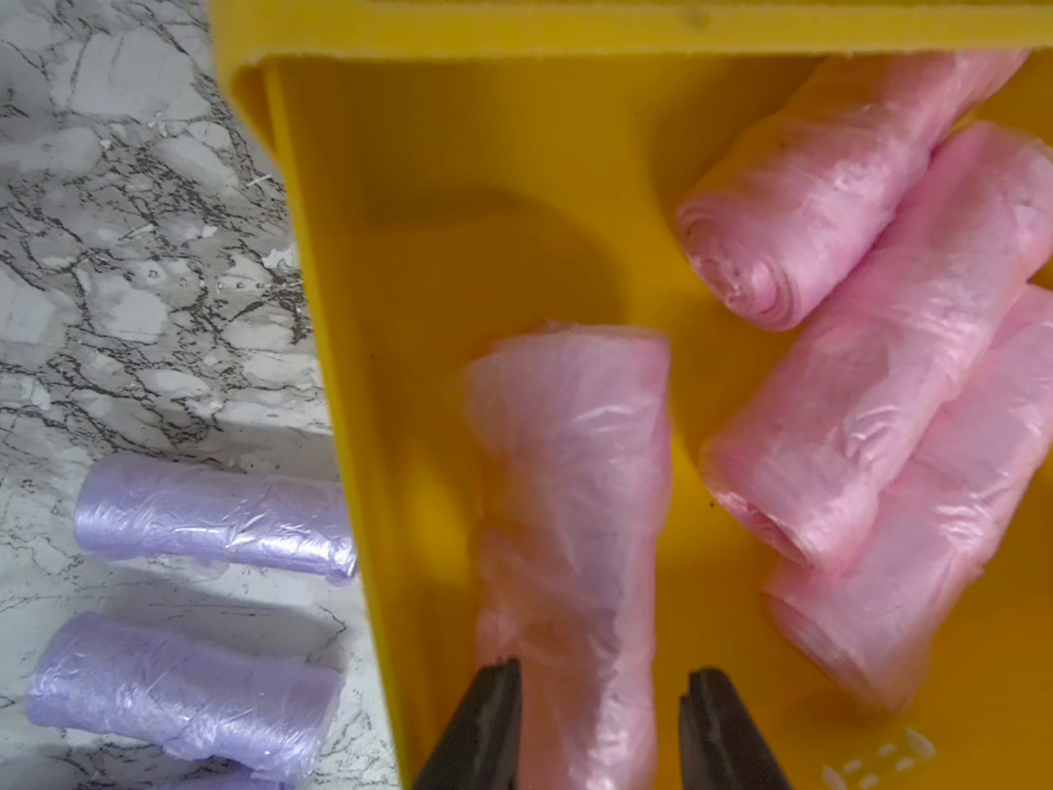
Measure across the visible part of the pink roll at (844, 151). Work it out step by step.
Actual size ~ 3.2 cm
Edges: (788, 101), (899, 199)
Apparent size = sqrt((899 - 788)**2 + (199 - 101)**2) = 148 px
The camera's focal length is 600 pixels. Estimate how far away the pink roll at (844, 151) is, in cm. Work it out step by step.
Depth = focal length * actual size / apparent size = 600 * 3.2 / 148 = 13.0 cm
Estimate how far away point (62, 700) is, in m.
0.212
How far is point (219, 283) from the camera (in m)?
0.264
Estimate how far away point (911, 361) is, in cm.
12.9
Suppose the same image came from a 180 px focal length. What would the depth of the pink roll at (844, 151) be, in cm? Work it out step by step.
Depth = focal length * actual size / apparent size = 180 * 3.2 / 148 = 3.9 cm
